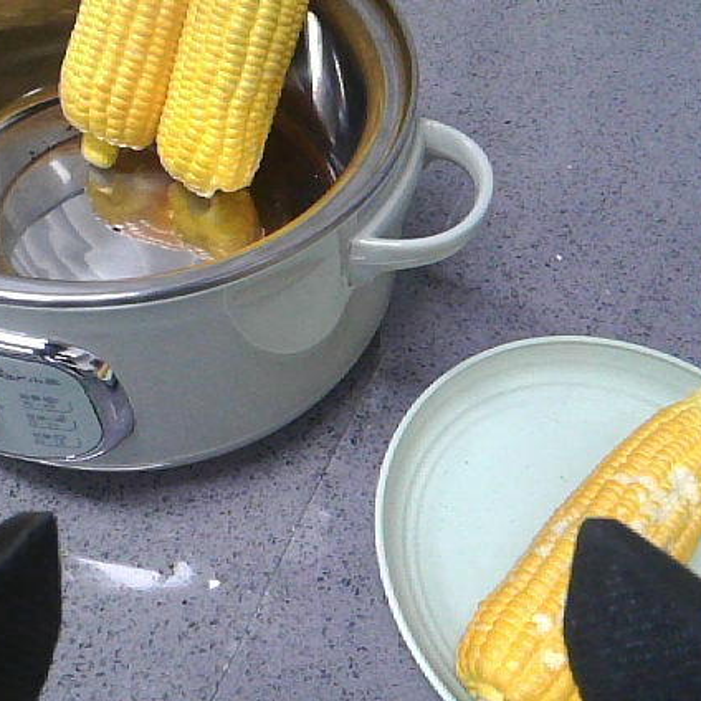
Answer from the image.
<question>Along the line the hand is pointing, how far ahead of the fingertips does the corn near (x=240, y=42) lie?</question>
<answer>259 millimeters</answer>
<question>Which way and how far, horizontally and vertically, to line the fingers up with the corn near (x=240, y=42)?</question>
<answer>left by 31 millimeters / up by 76 millimeters</answer>
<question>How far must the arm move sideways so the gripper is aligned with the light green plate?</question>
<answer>right by 82 millimeters</answer>
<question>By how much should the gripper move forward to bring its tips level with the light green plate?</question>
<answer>236 millimeters</answer>
